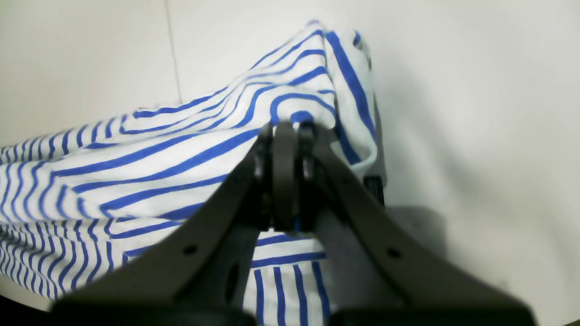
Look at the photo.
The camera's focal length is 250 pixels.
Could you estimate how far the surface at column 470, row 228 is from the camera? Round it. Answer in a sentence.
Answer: Along the camera's viewing axis, the surface at column 470, row 228 is 0.18m out.
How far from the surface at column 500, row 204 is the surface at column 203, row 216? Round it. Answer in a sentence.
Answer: The distance of the surface at column 203, row 216 from the surface at column 500, row 204 is about 0.20m.
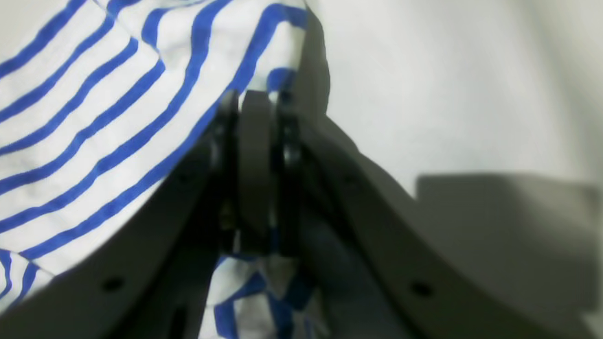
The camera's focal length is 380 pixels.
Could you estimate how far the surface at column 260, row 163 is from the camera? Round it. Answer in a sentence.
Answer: Along the camera's viewing axis, the surface at column 260, row 163 is 0.09m out.
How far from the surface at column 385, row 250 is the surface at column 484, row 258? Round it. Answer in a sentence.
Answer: The distance of the surface at column 484, row 258 from the surface at column 385, row 250 is about 0.08m.
